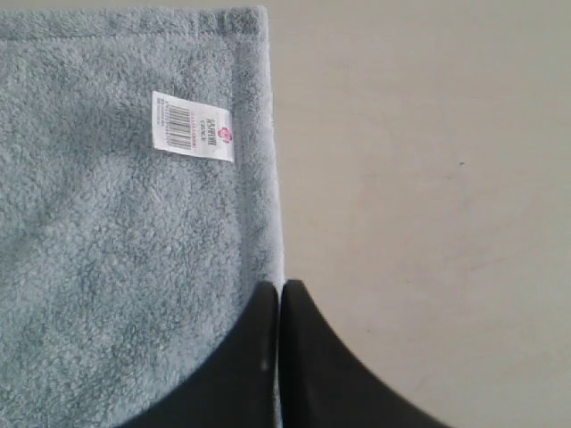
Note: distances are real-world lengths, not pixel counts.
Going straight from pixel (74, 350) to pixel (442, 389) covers 17.5 centimetres.
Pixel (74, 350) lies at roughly 20.2 centimetres from the camera.
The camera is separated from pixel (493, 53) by 27.7 centimetres.
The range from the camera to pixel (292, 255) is 22.6 centimetres.
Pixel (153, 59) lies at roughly 24.4 centimetres from the camera.
